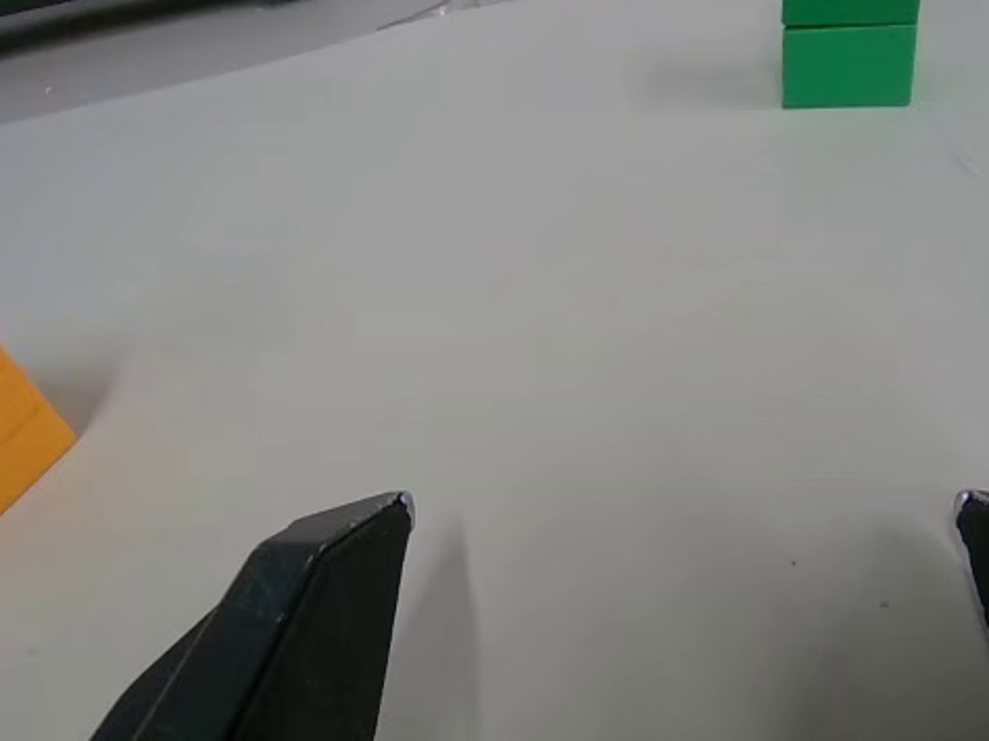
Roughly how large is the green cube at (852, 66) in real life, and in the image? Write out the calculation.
True size ≈ 3.1 cm
Endpoints: (783, 66), (912, 66)
Size in pixels = 912 − 783 = 129 px
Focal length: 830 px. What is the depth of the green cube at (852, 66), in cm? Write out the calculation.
Depth = focal length × true size ÷ size in pixels = 830 × 3.1 ÷ 129 = 19.9 cm
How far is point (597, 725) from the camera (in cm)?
9.9
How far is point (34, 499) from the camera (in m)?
0.15
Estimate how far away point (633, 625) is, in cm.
10.8
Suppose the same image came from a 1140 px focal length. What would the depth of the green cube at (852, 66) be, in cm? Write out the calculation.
Depth = focal length × true size ÷ size in pixels = 1140 × 3.1 ÷ 129 = 27.4 cm
